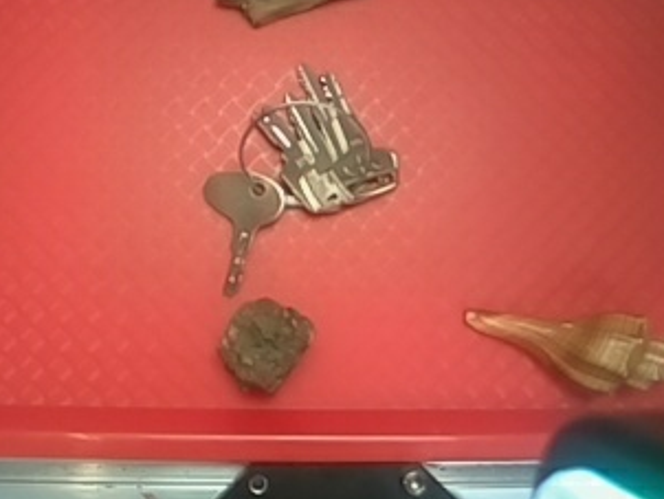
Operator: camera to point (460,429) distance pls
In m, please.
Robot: Roughly 0.281 m
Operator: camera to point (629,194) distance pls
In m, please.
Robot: Roughly 0.308 m
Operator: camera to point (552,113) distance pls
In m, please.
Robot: Roughly 0.308 m
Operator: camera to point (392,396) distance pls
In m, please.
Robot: Roughly 0.288 m
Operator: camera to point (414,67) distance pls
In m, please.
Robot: Roughly 0.304 m
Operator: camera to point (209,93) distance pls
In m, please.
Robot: Roughly 0.293 m
